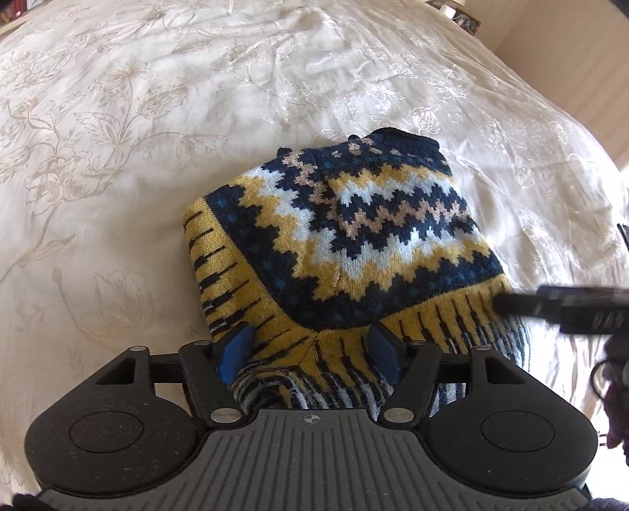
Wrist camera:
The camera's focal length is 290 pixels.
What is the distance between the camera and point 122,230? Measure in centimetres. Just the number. 16.7
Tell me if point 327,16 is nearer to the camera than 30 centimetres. No
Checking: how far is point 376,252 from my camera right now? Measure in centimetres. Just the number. 16.7
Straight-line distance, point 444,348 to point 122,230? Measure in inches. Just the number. 8.5
